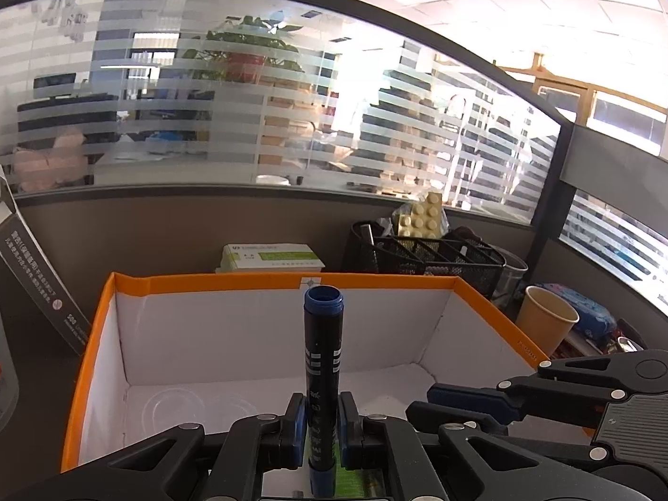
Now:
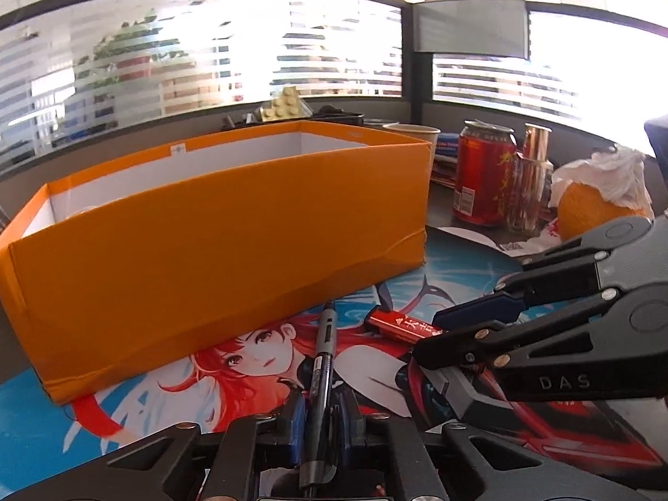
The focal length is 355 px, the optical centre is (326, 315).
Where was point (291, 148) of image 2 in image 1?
[435, 306]
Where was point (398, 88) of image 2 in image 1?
[529, 215]
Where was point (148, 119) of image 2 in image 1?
[265, 184]
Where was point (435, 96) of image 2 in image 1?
[562, 236]
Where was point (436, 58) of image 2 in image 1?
[578, 195]
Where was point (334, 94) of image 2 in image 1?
[471, 210]
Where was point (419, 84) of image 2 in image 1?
[551, 217]
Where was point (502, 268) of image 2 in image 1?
out of view
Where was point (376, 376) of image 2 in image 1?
out of view
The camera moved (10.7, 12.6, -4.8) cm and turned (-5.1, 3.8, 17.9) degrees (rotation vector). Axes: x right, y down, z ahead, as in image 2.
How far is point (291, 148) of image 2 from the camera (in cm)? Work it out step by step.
Match in image 1: (435, 306)
Lens distortion: too large to triangulate
Estimated depth ≈ 36.6 cm
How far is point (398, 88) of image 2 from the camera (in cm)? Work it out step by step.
Match in image 1: (529, 215)
Lens distortion: too large to triangulate
Estimated depth ≈ 58.8 cm
